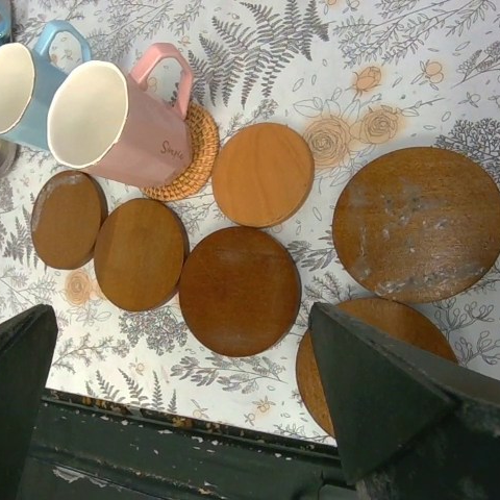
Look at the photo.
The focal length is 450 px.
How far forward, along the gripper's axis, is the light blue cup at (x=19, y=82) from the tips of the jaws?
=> 11.8 inches
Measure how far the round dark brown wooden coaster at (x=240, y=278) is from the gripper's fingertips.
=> 9.1 inches
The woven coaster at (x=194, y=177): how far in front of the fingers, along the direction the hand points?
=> 9.4 inches
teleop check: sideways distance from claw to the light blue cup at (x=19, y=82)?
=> 5.9 inches to the left
